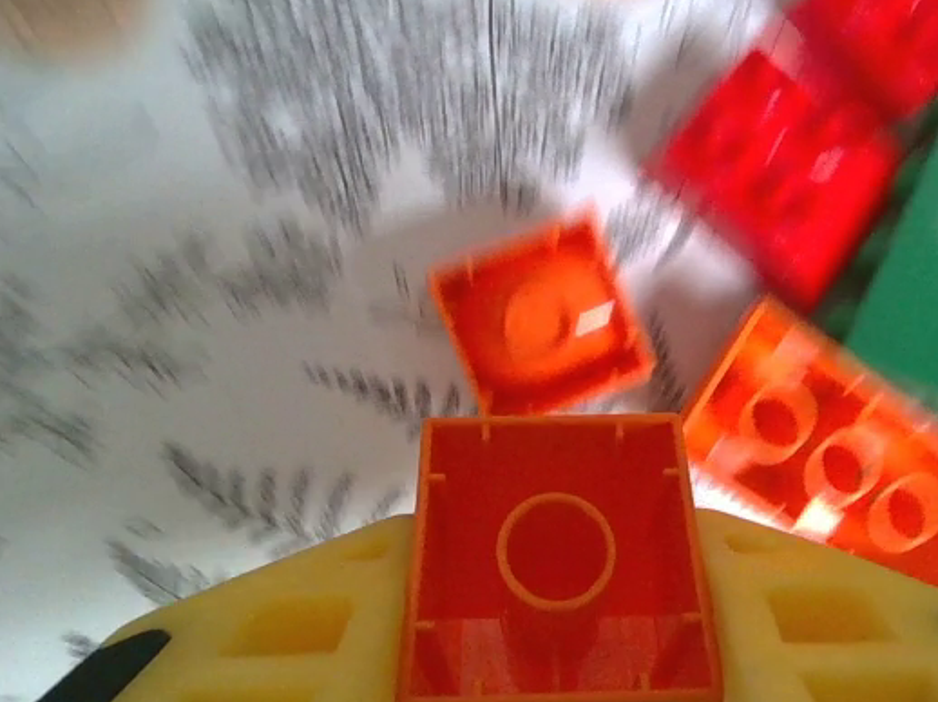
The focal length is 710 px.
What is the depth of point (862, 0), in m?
0.133
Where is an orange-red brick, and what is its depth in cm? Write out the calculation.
Location: (560, 550)
Edge pixels: (415, 565), (697, 560)
Size in pixels = √((697 - 415)² + (565 - 560)²) = 282 px
Real size ≈ 3.0 cm
Depth = focal length × real size / size in pixels = 710 × 3.0 / 282 = 7.6 cm
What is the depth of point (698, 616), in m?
0.068
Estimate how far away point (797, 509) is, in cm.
13.0
